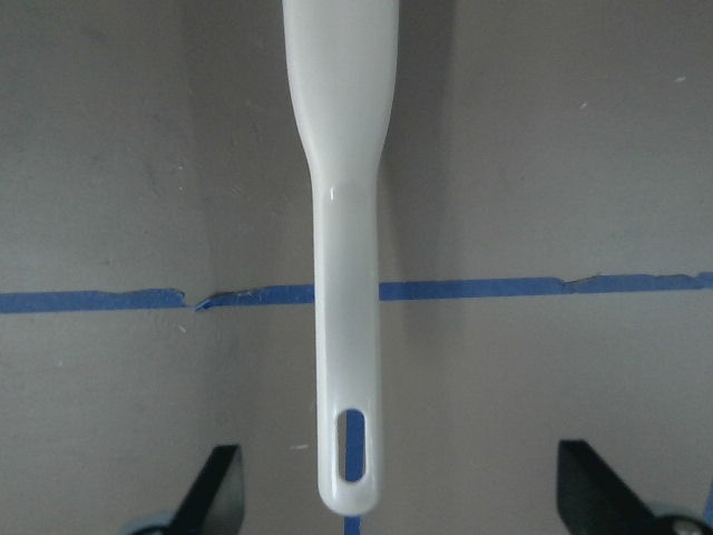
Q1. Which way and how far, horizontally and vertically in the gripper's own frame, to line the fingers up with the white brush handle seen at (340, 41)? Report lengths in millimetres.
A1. left by 18 millimetres; up by 131 millimetres

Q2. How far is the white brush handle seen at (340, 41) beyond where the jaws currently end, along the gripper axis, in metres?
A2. 0.025 metres

